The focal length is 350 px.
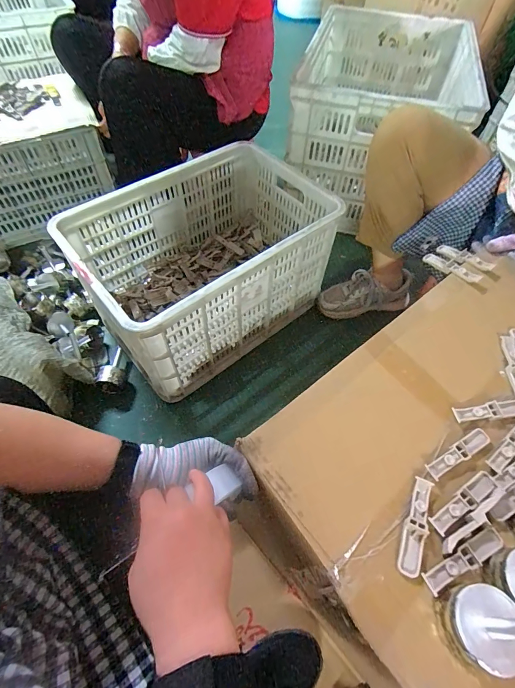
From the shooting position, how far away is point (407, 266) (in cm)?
93.5

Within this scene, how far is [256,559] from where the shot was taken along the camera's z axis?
0.652 meters

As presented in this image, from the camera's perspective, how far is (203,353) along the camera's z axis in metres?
0.742

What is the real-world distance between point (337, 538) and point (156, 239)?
31.99 inches

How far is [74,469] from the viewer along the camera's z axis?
0.355 m

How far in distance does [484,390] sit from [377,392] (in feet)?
0.507

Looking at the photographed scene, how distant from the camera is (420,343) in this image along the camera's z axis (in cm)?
51.9

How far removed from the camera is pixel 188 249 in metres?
1.002

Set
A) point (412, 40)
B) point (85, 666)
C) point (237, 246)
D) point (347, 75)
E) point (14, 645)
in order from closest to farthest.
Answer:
point (14, 645) → point (85, 666) → point (237, 246) → point (412, 40) → point (347, 75)

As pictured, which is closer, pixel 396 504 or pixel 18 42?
pixel 396 504

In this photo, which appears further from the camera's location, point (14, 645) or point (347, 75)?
point (347, 75)

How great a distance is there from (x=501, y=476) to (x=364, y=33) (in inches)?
60.40

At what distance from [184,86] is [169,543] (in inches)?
44.05

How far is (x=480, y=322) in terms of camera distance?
541 millimetres

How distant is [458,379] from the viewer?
1.616 feet

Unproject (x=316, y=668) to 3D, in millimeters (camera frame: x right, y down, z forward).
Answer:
(92, 509, 543)

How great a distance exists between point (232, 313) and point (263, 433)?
355 millimetres

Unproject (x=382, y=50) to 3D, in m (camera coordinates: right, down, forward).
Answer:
(0.464, -1.091, 1.288)

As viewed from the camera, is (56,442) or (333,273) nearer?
(56,442)

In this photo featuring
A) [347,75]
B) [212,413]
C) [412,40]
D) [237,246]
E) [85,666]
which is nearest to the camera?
[85,666]

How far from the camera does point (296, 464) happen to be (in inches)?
16.33

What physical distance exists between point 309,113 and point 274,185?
0.207 m

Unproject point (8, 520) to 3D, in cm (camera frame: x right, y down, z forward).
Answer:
(-26.0, 18.4, 36.1)
